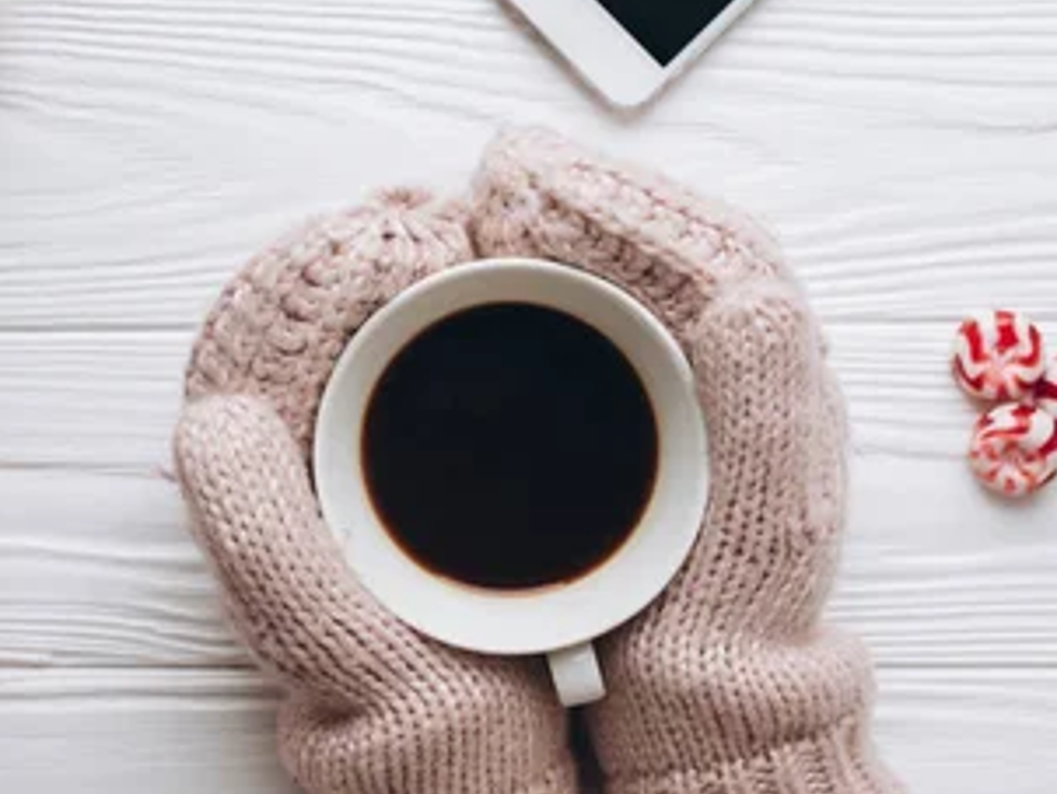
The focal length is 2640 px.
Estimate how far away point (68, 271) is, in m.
0.715
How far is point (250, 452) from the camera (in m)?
0.658
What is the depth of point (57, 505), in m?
0.713
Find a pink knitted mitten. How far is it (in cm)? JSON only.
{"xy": [747, 589], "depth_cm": 66.4}
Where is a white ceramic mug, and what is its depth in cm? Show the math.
Pixel: (519, 606)
Endpoints: (456, 267), (589, 701)
Size in the image = sqrt((589 - 456)^2 + (701 - 267)^2) = 454 px
Actual size ≈ 11.5 cm
Distance = focal length * actual size / size in the image = 2640 * 11.5 / 454 = 66.9 cm
